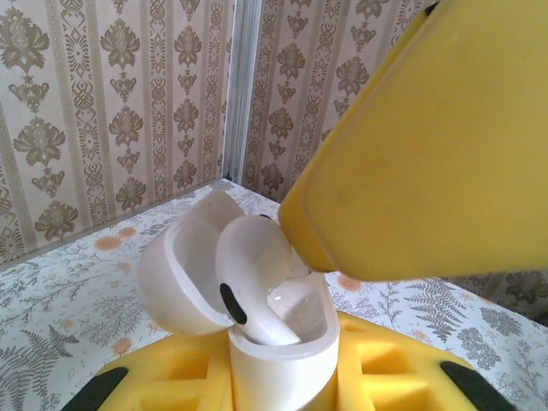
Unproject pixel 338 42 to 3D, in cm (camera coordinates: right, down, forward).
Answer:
(11.8, -31.3, 63.4)

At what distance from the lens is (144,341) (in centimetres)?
40.8

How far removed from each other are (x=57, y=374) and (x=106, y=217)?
329mm

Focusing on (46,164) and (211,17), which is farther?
(211,17)

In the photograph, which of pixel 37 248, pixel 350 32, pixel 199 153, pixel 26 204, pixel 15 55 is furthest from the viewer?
pixel 199 153

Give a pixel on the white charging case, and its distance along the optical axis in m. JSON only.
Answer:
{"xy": [282, 369], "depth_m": 0.054}

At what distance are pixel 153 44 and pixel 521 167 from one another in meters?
0.656

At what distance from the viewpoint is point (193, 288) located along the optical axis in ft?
0.172

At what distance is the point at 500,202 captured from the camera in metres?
0.030

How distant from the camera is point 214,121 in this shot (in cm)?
77.9

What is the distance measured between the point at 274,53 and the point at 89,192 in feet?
1.523

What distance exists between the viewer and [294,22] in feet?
2.194

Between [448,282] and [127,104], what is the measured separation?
2.151ft

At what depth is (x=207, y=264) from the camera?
6.2 cm

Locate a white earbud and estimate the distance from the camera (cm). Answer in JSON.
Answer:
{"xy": [253, 258], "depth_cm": 6.4}

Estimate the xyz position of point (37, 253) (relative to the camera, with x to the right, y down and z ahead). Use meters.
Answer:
(-0.377, 0.074, 0.520)

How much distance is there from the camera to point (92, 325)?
416 millimetres

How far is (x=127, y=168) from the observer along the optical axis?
0.629 metres

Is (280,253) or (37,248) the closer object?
(280,253)
